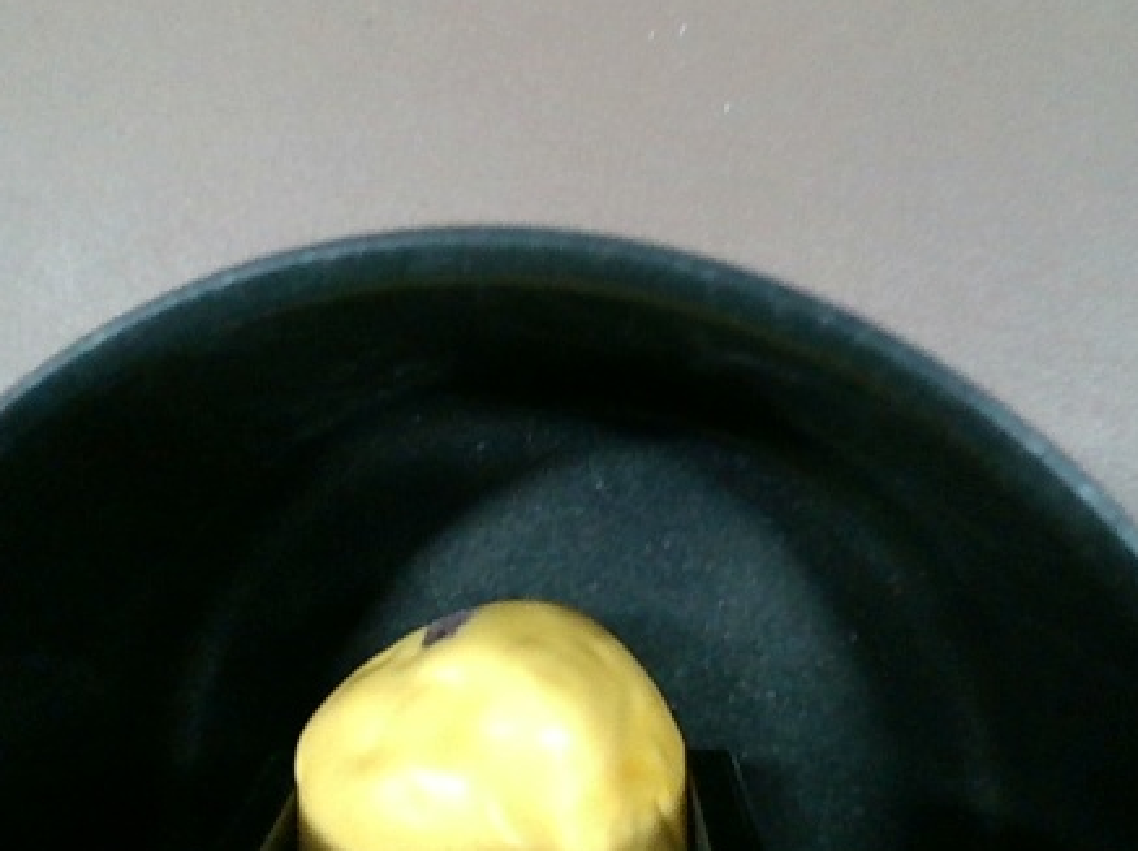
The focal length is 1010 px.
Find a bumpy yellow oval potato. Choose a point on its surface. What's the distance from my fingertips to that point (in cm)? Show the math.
Where the fingertips would meet: pixel (502, 797), depth ≈ 16.4 cm
Bumpy yellow oval potato: pixel (490, 831), depth ≈ 13.2 cm
Ahead = object depth - fingertip depth = 13.2 - 16.4 = -3.2 cm
Right of the fingertips ≈ 0.1 cm
Down from the fingertips ≈ -0.7 cm
Straight-line distance = √(ahead² + right² + down²) = √((-3.2)² + 0.1² + (-0.7)²) = 3.3 cm
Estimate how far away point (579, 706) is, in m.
0.138
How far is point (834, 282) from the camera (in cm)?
18.2
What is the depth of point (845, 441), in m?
0.146
